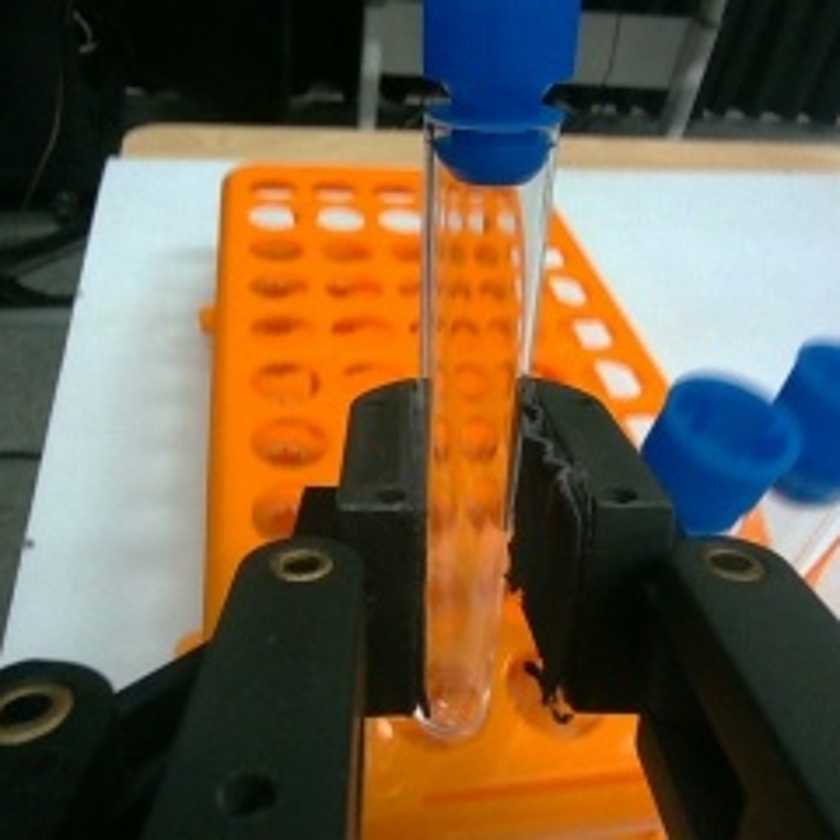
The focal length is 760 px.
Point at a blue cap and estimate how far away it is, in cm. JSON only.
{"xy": [722, 446], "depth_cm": 8.9}
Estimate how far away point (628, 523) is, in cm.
7.5
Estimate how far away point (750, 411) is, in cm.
9.4
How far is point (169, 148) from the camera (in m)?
0.451
